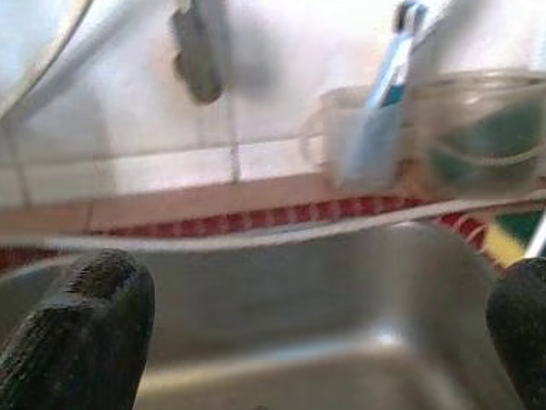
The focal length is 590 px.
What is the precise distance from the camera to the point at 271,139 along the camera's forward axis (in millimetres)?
550

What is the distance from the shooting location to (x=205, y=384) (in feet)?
1.715

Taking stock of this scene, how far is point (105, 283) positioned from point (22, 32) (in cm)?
44.4

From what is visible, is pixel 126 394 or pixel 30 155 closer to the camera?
pixel 126 394

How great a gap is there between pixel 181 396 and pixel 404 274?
0.231m

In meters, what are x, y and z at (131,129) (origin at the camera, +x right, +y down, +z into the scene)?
(-0.127, -0.067, 0.519)

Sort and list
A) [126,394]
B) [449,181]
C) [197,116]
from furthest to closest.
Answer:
[197,116], [449,181], [126,394]

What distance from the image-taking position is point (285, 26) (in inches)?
19.98

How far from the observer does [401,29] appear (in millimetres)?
438

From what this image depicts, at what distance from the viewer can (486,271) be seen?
425mm

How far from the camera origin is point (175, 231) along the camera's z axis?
19.00 inches

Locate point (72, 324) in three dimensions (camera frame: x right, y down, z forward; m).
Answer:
(-0.025, 0.015, 0.072)

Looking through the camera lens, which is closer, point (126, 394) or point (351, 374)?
point (126, 394)

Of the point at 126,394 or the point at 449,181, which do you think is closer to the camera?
the point at 126,394

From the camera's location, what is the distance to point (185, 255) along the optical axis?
47.6 centimetres

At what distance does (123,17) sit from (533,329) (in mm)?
455

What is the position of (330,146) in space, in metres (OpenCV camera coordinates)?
(0.050, -0.051, 0.513)

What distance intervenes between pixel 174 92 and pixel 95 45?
0.074 meters

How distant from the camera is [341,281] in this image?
515mm

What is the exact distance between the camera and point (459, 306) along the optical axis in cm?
46.9

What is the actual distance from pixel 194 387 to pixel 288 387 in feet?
0.286

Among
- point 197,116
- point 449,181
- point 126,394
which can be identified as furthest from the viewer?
point 197,116

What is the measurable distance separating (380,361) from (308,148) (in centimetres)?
21.3
